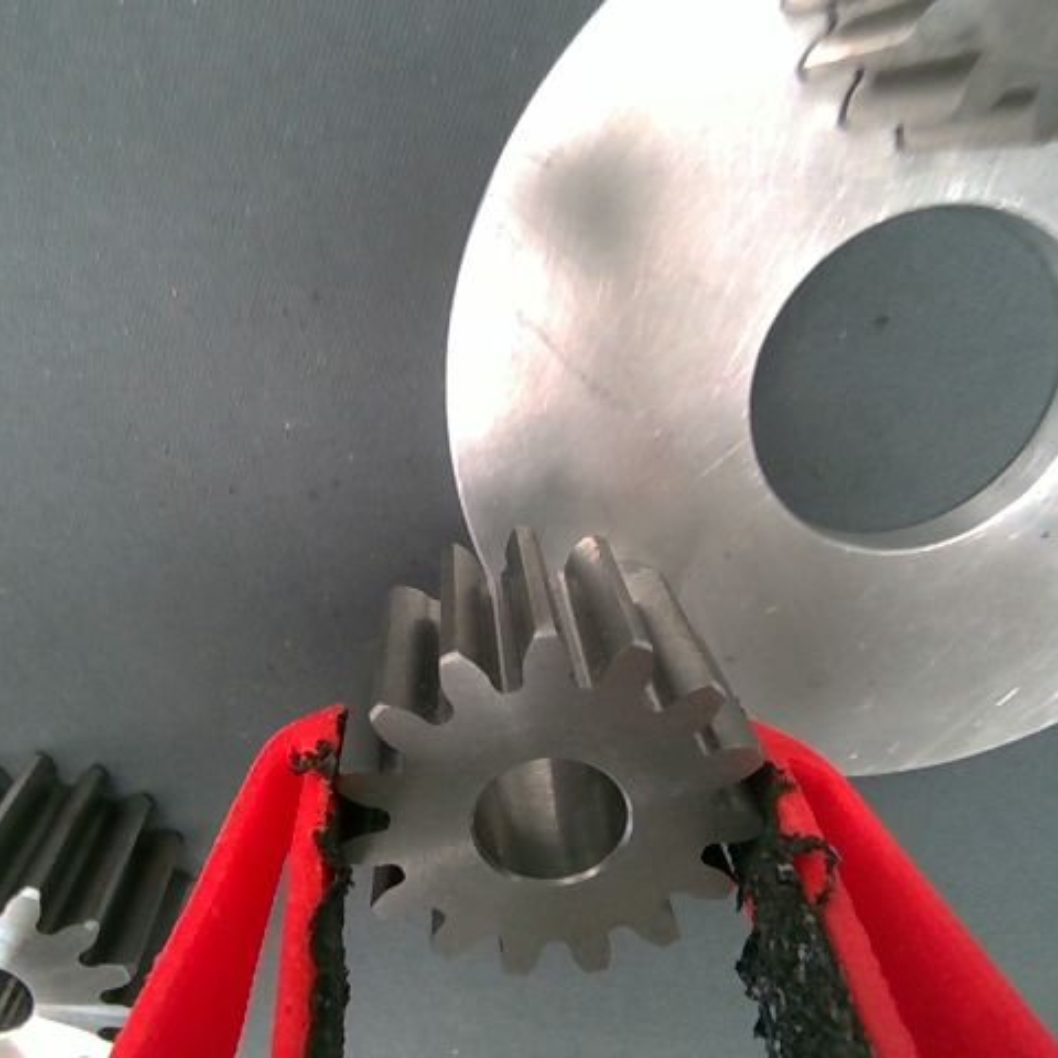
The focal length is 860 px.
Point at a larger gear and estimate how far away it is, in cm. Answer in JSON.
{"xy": [508, 671], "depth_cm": 8.1}
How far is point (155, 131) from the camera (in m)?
0.115
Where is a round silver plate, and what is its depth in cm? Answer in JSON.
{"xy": [673, 186], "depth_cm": 11.4}
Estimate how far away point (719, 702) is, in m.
0.079
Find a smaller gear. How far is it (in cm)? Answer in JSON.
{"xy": [3, 935], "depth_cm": 13.1}
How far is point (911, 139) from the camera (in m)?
0.108
